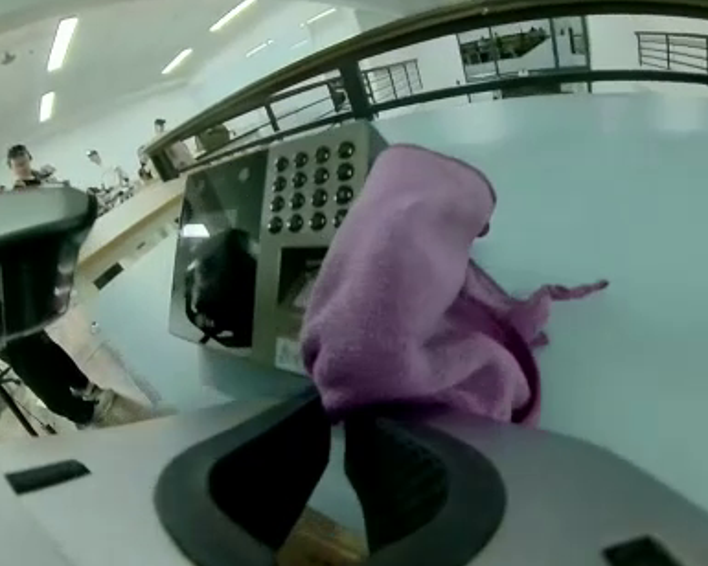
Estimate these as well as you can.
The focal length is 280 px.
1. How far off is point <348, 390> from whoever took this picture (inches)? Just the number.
4.0
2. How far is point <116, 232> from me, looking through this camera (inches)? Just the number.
29.1
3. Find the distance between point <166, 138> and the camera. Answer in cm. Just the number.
127.2
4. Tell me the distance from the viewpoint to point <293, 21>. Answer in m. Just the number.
3.799
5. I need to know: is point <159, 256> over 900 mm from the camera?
No
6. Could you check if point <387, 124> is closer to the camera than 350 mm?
No
